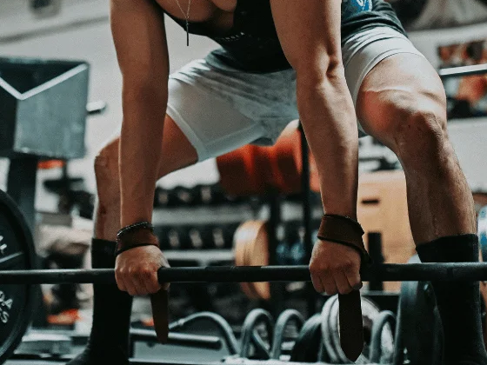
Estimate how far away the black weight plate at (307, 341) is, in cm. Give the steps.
Opposite edges: (316, 313), (309, 362)
True span ≈ 16.6 cm
Span in pixels = √((316 − 309)² + (362 − 313)²) = 49 px
Focal length ≈ 880 px
Distance from the camera = focal length × true span / span in pixels = 880 × 16.6 / 49 = 298.1 cm
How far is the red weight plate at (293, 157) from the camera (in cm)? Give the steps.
Opposite edges: (288, 124), (300, 192)
True span ≈ 37.2 cm
Span in pixels = √((300 − 288)² + (192 − 124)²) = 69 px
Distance from the camera = focal length × true span / span in pixels = 880 × 37.2 / 69 = 474.4 cm
